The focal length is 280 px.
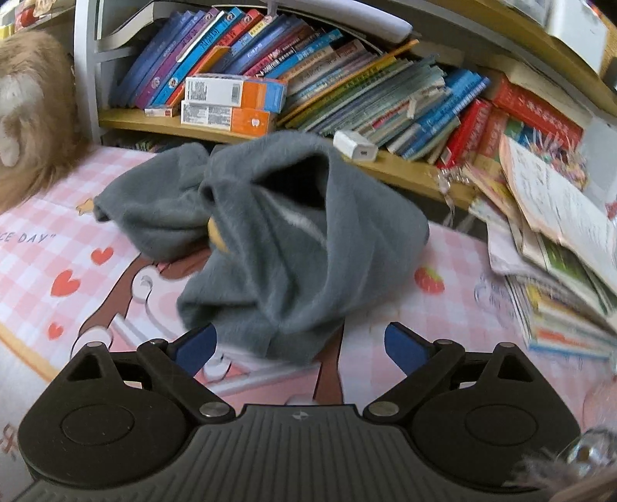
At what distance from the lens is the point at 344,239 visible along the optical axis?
137mm

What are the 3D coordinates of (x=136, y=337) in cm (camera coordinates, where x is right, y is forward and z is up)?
(-11.9, 18.3, -5.9)

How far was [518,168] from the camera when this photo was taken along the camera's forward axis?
0.887 feet

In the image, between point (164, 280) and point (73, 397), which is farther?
point (164, 280)

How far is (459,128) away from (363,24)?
0.716ft

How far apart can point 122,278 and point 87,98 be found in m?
0.380

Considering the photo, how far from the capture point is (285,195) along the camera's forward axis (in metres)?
0.206

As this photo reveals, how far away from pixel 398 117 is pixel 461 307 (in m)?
0.284

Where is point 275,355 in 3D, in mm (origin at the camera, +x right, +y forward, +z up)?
(-15, 188, -67)

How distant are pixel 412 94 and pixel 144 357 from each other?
1.426 ft

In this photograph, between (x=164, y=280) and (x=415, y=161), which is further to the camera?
(x=415, y=161)

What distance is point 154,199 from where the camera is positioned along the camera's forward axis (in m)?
0.237

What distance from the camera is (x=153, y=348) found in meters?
0.082

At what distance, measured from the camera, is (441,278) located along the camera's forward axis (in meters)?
0.287

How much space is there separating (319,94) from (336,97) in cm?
2.9

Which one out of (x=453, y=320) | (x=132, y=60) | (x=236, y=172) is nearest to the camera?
(x=236, y=172)

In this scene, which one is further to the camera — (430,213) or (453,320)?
(430,213)

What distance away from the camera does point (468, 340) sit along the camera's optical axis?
0.230m

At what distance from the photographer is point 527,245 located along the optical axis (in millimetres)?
222

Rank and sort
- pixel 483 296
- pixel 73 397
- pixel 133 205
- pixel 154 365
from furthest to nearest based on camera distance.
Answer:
1. pixel 483 296
2. pixel 133 205
3. pixel 154 365
4. pixel 73 397

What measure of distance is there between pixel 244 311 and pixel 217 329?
0.92 inches

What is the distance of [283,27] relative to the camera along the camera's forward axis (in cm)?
31.7

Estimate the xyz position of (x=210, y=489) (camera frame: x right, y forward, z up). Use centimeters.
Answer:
(-1.4, 3.3, -3.7)
